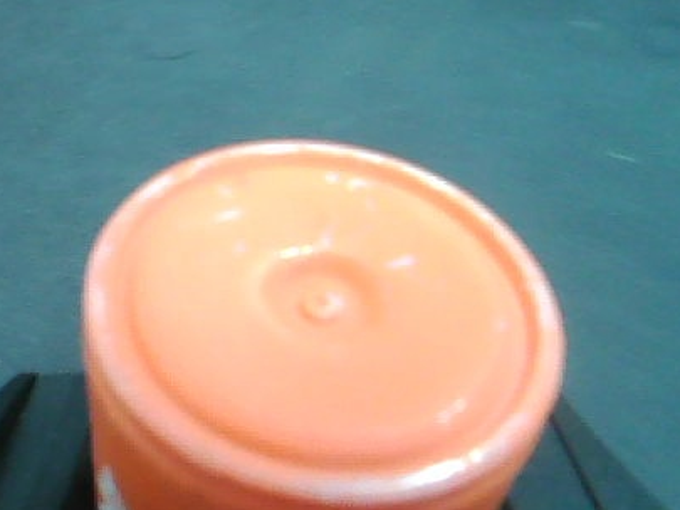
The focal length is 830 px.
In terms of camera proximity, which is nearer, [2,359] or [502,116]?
[2,359]

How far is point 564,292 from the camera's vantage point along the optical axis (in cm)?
40.3

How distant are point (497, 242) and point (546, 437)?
0.078 feet

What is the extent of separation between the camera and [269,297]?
0.084 meters

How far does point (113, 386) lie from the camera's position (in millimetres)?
76

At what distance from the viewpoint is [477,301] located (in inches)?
3.45

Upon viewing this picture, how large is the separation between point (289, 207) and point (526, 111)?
1.409 ft

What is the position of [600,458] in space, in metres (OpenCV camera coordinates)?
(0.029, 0.022, 0.098)

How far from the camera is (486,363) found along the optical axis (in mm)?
82

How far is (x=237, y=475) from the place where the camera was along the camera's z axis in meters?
0.073

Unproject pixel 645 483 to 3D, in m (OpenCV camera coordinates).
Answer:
(0.116, 0.087, 0.340)

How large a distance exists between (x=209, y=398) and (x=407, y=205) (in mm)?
33

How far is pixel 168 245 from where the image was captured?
8.7cm

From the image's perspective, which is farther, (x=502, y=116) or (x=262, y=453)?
(x=502, y=116)

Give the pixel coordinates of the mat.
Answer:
(588,74)

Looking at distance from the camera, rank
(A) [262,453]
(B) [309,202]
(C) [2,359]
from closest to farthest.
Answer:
(A) [262,453] → (B) [309,202] → (C) [2,359]

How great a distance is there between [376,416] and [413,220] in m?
0.025

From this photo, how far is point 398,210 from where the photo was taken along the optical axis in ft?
0.308
